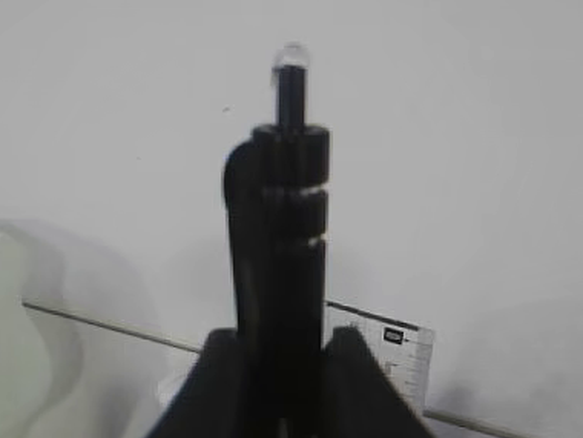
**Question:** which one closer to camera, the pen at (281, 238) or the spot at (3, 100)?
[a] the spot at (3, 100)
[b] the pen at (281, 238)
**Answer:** [b] the pen at (281, 238)

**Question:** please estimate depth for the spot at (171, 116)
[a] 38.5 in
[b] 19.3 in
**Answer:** [b] 19.3 in

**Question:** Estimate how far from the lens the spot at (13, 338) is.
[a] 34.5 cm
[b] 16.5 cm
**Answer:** [a] 34.5 cm

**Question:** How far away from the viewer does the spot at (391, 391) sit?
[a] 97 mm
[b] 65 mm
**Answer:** [a] 97 mm

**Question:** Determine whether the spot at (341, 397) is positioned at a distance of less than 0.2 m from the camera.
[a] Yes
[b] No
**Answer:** [a] Yes

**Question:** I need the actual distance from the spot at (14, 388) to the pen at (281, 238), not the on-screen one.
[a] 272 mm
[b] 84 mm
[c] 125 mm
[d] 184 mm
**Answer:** [a] 272 mm

